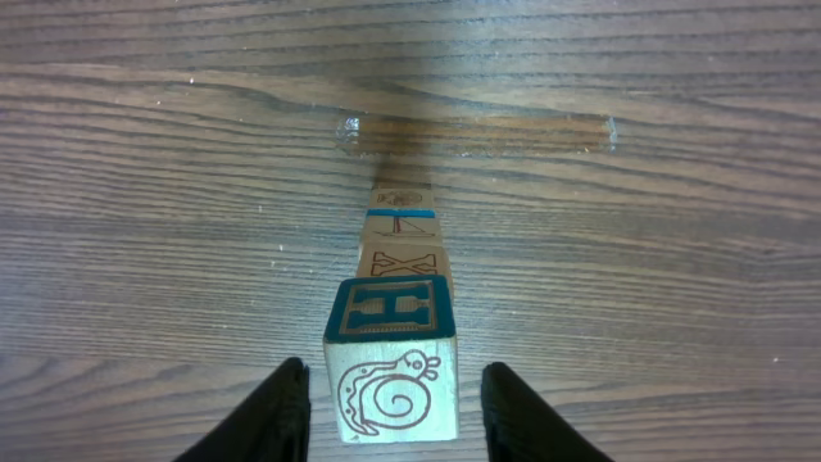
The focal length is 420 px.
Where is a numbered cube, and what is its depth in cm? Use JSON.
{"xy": [391, 329], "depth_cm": 9.4}
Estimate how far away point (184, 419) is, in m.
0.261
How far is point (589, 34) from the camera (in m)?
0.176
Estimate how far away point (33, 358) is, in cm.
24.4
